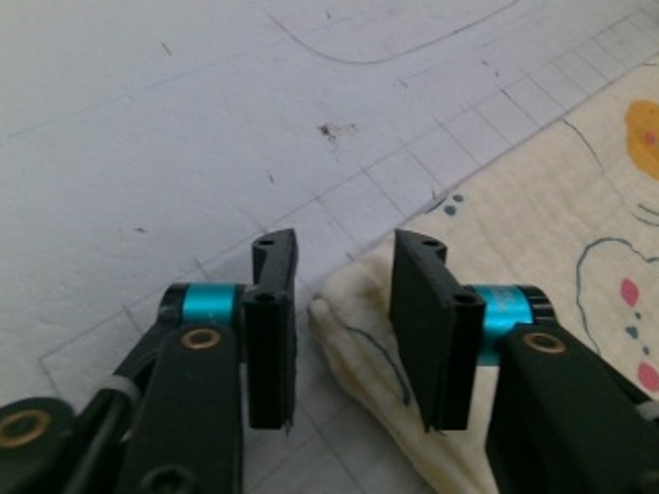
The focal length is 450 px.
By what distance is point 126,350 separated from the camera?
9.6 centimetres

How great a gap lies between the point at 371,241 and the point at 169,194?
0.186ft

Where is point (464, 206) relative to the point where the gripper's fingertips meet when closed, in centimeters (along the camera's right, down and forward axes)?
(3.4, -1.8, 0.9)

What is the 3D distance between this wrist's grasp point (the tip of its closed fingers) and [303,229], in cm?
1.8

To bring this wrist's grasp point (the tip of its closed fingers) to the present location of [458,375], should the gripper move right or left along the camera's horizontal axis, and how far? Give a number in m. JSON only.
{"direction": "right", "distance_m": 0.018}

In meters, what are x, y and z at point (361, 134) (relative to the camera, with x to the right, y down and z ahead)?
(0.010, -0.036, 0.146)

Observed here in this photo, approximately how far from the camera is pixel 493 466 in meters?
0.072

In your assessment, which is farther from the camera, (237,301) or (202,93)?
(202,93)

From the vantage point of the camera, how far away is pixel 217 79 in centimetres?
13.9

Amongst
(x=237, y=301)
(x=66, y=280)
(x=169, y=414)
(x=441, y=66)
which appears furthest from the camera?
(x=441, y=66)

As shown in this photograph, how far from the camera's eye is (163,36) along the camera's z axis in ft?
0.463

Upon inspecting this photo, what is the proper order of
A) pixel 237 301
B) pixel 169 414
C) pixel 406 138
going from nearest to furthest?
pixel 169 414
pixel 237 301
pixel 406 138

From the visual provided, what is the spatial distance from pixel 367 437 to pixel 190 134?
93 mm

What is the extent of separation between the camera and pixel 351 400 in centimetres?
10.6

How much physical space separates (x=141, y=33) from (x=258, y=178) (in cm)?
6.4

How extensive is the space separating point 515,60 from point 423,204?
9.7 cm

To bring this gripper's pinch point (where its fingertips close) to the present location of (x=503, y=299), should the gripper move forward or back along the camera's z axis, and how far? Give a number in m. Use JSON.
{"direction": "back", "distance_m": 0.035}

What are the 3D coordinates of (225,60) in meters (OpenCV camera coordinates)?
(-0.034, -0.061, 0.144)

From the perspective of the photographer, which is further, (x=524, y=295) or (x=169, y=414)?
(x=524, y=295)

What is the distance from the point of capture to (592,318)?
0.402 feet

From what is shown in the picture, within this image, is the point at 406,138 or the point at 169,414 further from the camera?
the point at 406,138

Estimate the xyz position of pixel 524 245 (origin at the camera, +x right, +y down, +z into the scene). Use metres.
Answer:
(0.053, 0.000, 0.124)

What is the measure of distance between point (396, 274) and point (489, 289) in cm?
1.9

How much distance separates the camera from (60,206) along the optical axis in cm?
10.6

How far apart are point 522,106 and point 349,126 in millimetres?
77

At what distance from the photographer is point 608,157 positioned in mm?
164

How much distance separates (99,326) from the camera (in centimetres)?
9.6
